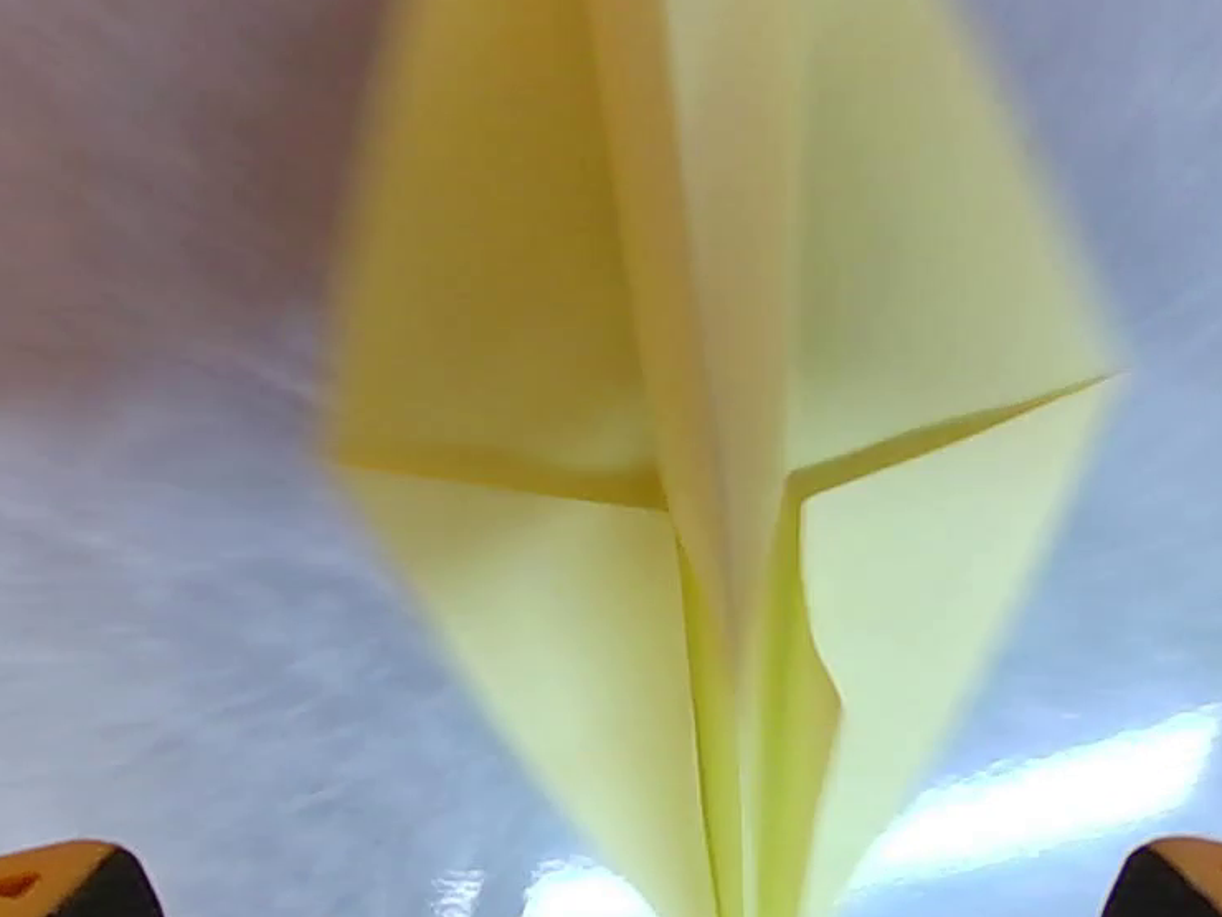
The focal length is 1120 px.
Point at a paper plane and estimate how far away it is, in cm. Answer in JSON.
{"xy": [702, 265], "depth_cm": 16.2}
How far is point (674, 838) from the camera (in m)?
0.170
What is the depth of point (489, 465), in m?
0.164
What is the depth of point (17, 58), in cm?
15.8
